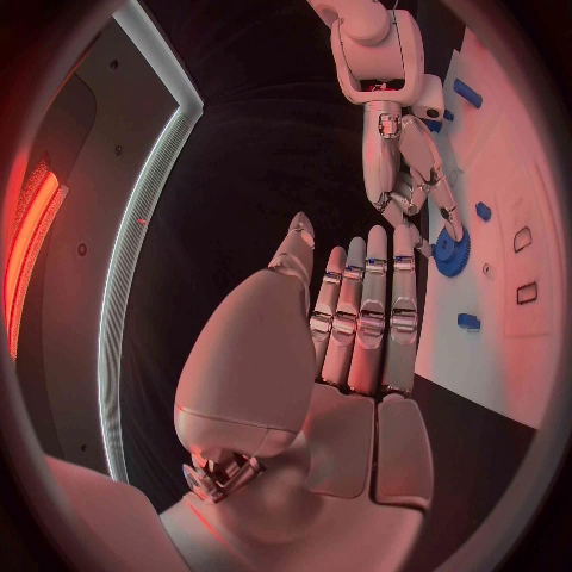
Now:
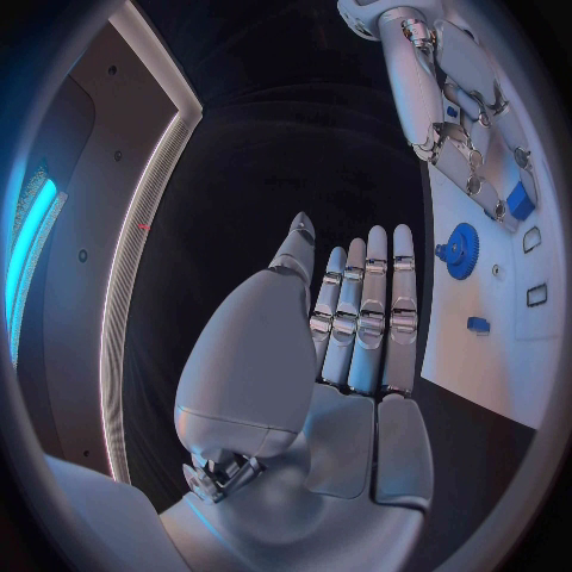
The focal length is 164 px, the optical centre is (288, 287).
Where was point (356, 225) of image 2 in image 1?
[355, 224]
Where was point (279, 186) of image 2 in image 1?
[278, 184]
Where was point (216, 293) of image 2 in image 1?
[214, 289]
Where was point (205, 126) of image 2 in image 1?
[205, 122]
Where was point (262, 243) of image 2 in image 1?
[260, 240]
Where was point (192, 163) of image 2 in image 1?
[192, 159]
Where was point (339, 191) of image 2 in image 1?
[337, 190]
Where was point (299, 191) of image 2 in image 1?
[298, 189]
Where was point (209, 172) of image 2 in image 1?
[208, 168]
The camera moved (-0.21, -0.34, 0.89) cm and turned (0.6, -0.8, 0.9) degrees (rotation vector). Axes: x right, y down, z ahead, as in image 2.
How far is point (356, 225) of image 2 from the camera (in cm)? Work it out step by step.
Same point in image 1: (355, 224)
Lens distortion: too large to triangulate
Depth: about 58.1 cm
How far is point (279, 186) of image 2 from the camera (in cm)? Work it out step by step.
Same point in image 1: (278, 184)
Lens distortion: too large to triangulate
Depth: about 70.4 cm
